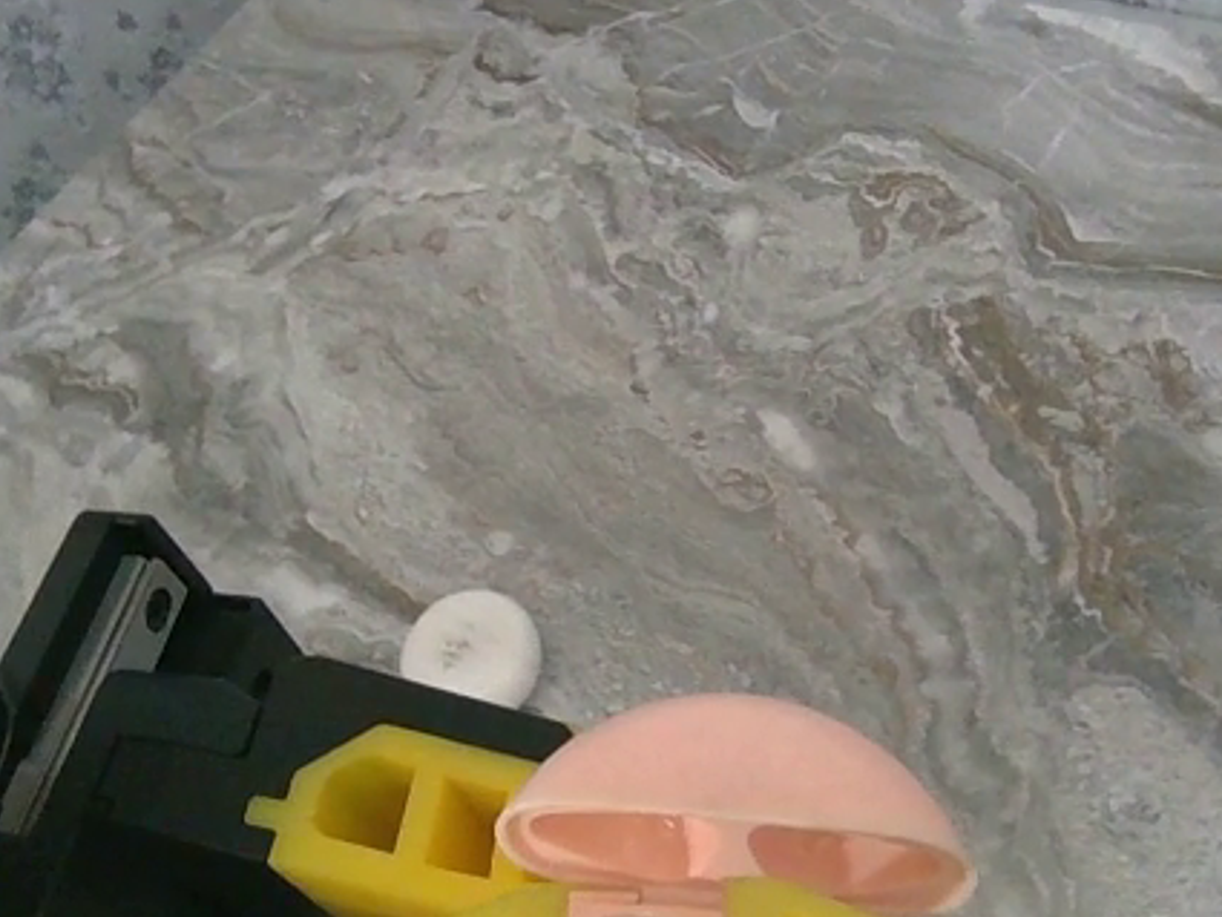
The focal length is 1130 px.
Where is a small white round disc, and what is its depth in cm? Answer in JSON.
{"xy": [472, 645], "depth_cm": 38.3}
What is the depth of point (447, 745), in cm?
13.5
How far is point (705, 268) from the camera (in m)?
0.471
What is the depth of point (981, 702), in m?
0.354
